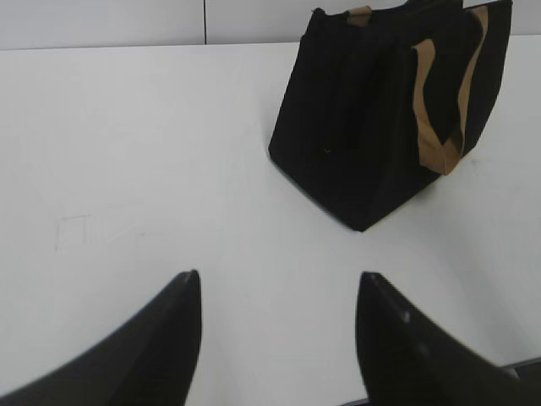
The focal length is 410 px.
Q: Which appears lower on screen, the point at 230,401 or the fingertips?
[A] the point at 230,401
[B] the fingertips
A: A
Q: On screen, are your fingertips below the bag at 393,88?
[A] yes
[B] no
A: A
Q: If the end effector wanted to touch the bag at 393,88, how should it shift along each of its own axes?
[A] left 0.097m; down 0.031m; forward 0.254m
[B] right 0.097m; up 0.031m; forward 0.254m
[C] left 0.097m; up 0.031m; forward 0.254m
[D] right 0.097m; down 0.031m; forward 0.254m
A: B
